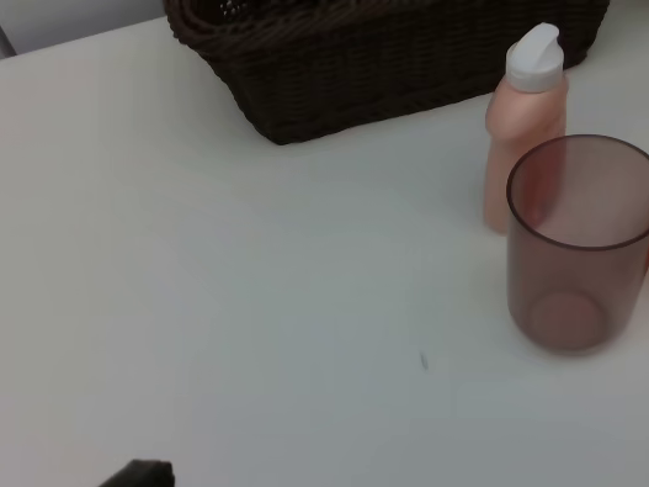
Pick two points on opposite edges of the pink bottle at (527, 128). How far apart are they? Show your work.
Actual size: about 4.4 cm
Endpoints: (487, 126), (564, 131)
Apparent size = sqrt((564 - 487)^2 + (131 - 126)^2) = 77 px
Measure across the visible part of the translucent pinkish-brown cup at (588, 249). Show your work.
Actual size: about 10.8 cm
Endpoints: (588, 136), (588, 350)
Apparent size = 350 - 136 = 214 px
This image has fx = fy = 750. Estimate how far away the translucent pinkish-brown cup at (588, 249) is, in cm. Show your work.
Distance = focal length * actual size / apparent size = 750 * 10.8 / 214 = 37.9 cm
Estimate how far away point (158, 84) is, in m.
0.549
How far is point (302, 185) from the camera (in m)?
0.482
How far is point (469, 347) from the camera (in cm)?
40.7
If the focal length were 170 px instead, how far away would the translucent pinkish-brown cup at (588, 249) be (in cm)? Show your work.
Distance = focal length * actual size / apparent size = 170 * 10.8 / 214 = 8.6 cm
